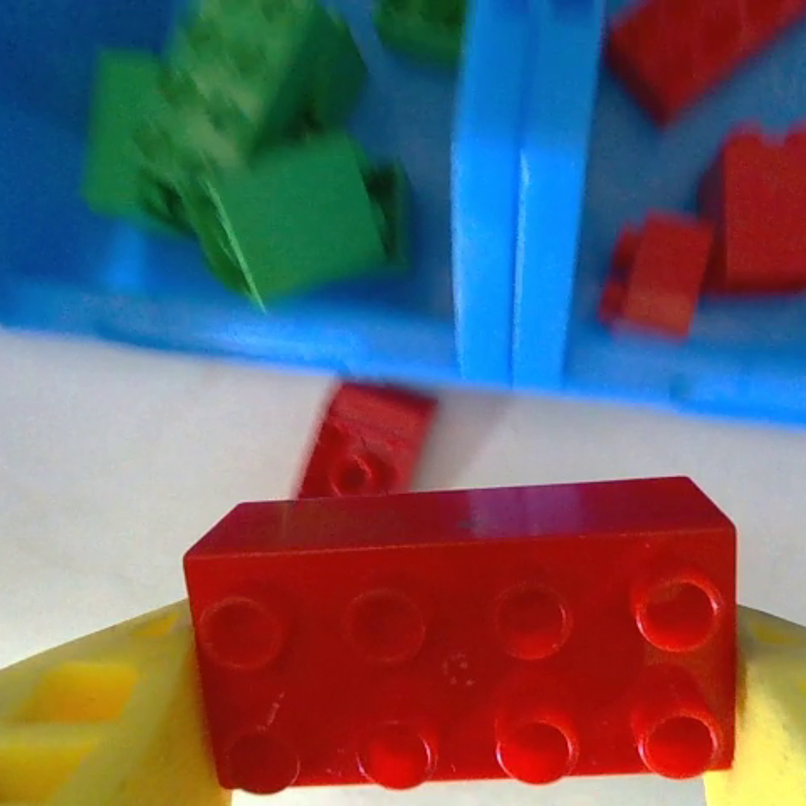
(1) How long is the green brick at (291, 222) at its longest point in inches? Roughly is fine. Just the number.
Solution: 2
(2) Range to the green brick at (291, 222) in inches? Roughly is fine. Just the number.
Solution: 6
